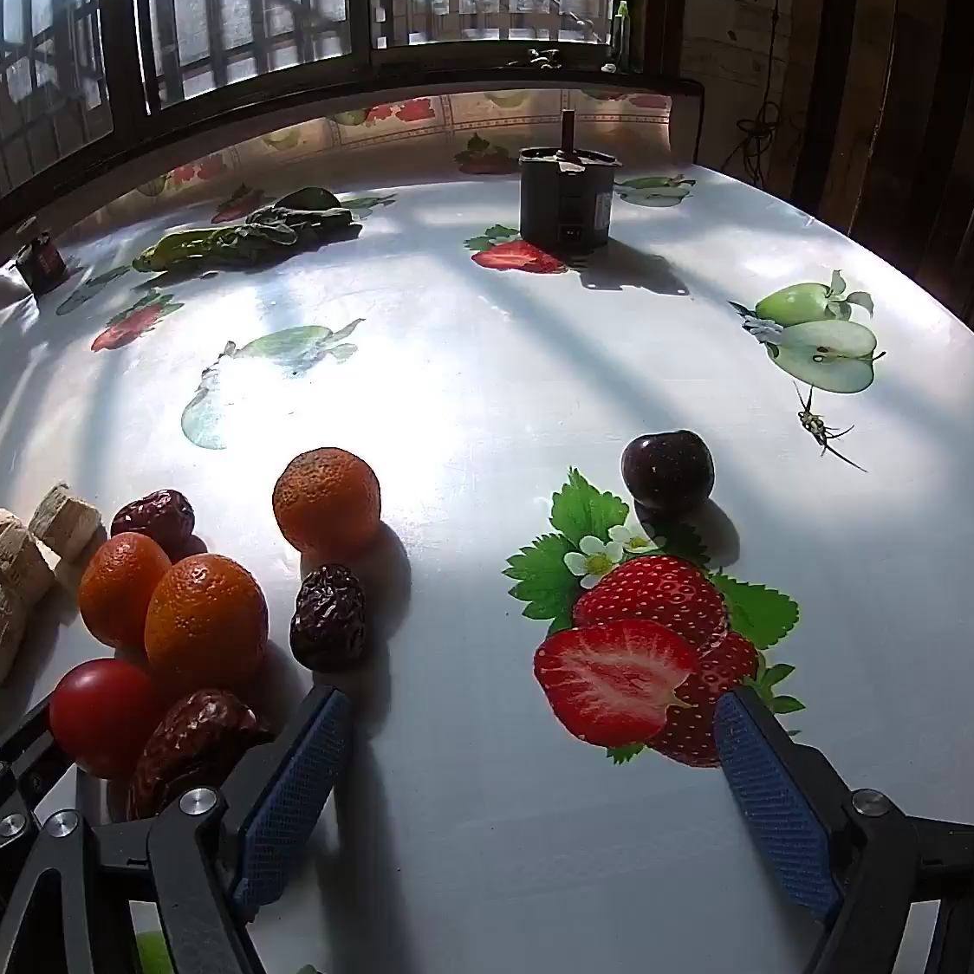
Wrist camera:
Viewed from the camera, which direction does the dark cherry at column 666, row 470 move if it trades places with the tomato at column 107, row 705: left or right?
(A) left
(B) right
A
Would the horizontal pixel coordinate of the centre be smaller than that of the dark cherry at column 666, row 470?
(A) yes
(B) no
A
